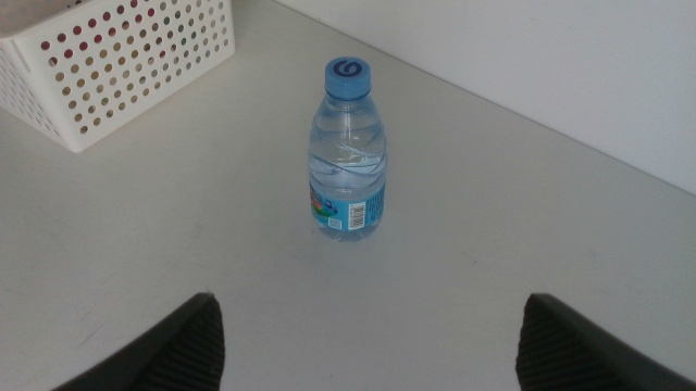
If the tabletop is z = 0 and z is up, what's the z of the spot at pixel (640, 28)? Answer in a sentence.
Its height is 14.0cm.
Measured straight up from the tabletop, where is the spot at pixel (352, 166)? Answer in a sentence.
Its height is 9.4cm.
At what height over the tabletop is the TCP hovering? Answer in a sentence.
The tips are 23.9cm up.
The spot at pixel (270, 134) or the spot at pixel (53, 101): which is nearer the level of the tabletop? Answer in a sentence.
It's the spot at pixel (270, 134).
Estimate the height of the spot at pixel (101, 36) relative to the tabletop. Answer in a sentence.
It's 11.0cm up.
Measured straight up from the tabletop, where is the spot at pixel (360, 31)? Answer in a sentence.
Its height is 3.1cm.
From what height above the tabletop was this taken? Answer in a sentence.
It's 34.7cm up.
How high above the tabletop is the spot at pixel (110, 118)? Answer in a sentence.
Its height is 2.2cm.
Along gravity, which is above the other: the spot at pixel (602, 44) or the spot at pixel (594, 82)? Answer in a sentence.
It's the spot at pixel (602, 44).
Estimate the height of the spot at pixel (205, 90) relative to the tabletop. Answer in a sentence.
It's 0.0cm up.
